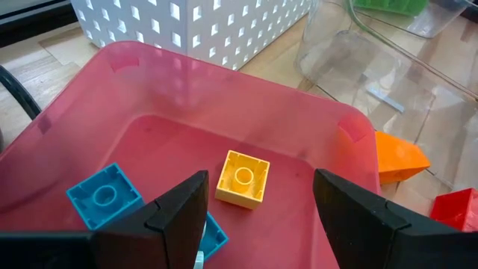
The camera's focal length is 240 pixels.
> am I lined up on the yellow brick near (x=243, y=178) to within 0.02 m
No.
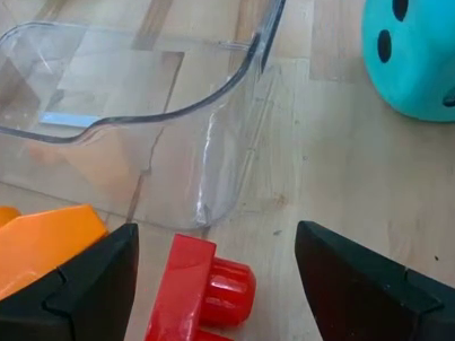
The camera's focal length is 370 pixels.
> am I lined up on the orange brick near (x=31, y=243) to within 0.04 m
No.
